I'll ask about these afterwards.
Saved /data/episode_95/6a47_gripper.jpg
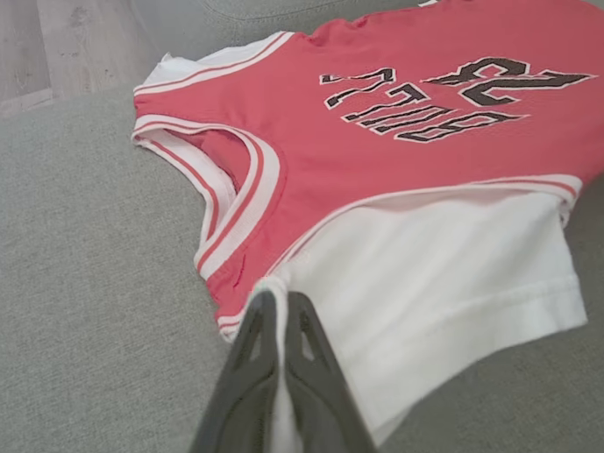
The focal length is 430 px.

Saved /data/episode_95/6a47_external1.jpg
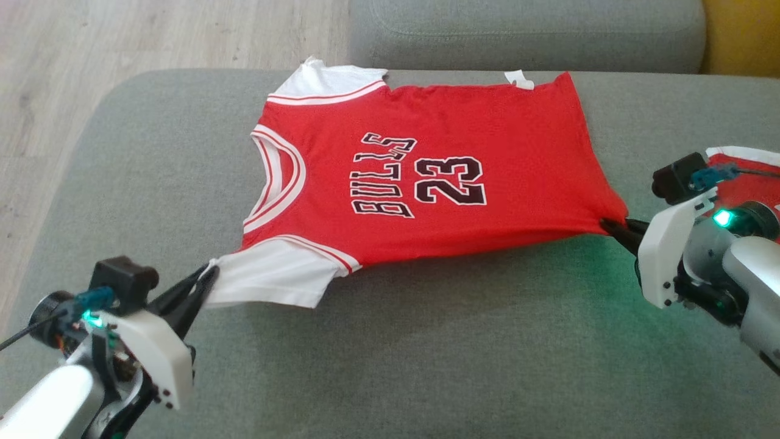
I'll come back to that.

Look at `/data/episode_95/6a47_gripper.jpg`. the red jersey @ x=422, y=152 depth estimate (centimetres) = 25.8
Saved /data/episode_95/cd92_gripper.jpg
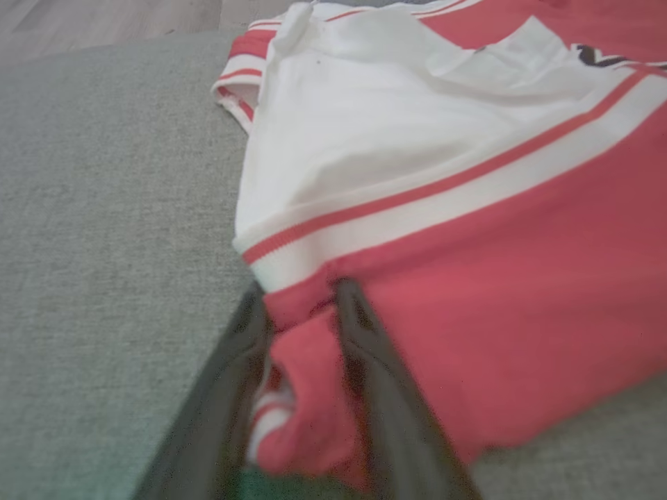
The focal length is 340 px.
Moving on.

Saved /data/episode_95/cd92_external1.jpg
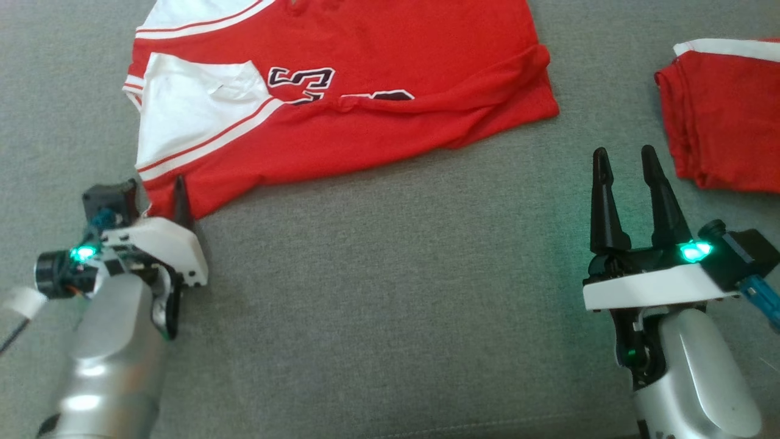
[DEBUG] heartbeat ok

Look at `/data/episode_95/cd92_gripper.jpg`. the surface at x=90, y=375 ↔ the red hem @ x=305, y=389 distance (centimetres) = 5.8
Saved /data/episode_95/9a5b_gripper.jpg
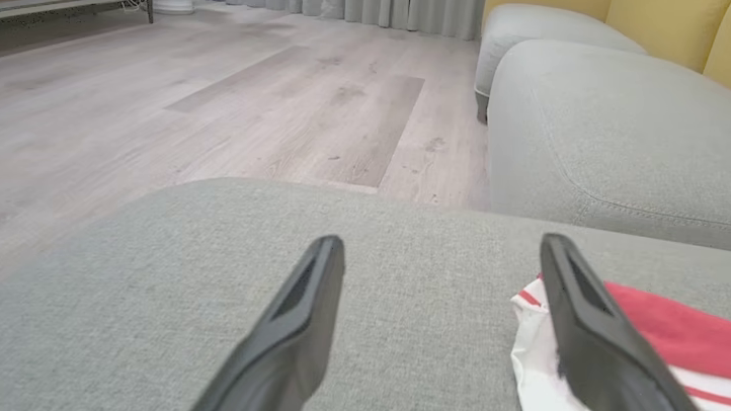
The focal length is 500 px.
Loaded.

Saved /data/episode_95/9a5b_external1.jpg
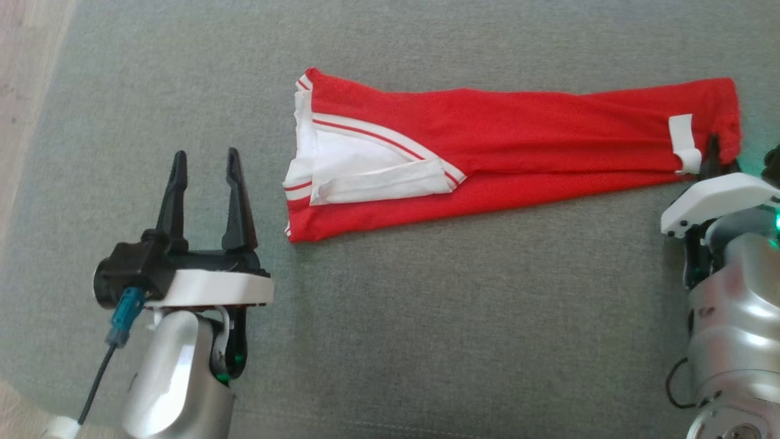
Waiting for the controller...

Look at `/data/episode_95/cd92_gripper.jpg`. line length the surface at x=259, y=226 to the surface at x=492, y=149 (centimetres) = 8.0
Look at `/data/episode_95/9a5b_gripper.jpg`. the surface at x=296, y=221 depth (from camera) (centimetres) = 35.2
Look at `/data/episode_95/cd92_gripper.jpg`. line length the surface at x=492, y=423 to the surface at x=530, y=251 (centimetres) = 5.0
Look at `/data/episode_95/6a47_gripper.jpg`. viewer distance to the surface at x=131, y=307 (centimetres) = 22.9
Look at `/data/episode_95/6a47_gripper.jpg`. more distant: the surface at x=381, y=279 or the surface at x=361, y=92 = surface at x=361, y=92
